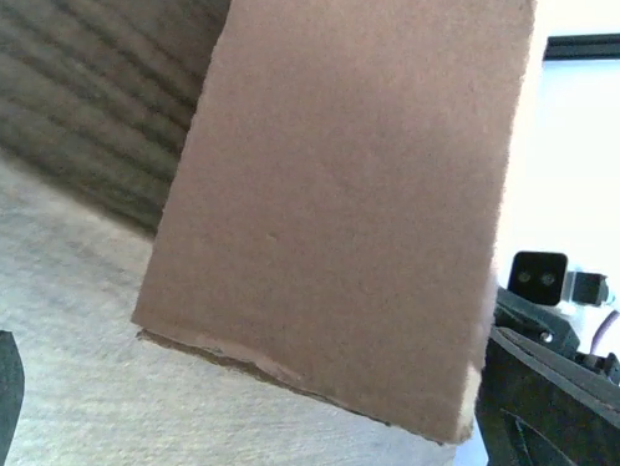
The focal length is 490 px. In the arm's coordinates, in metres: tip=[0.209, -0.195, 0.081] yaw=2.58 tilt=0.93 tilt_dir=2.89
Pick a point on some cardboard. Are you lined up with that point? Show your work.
Cardboard: at (324, 251)
Going straight down, the gripper lands at: (244, 359)
Error right in the picture: about 0.005 m
Error up in the picture: about 0.023 m
Picture right, in the arm's axes = (cos(yaw), sin(yaw)) = (cos(2.58), sin(2.58)) = (-0.846, 0.533)
Picture up, in the arm's axes = (-sin(yaw), cos(yaw)) = (-0.533, -0.846)
Move = error right * picture right + error up * picture up = 0.005 * (-0.846, 0.533) + 0.023 * (-0.533, -0.846) = (-0.016, -0.017) m
Goal = tip + move = (0.209, -0.195) + (-0.016, -0.017) = (0.193, -0.212) m
Distance to move = sqrt((-0.016)^2 + (-0.017)^2) = 0.023 m
Lined up (within 0.02 m)? 0.023 >= 0.02, so no
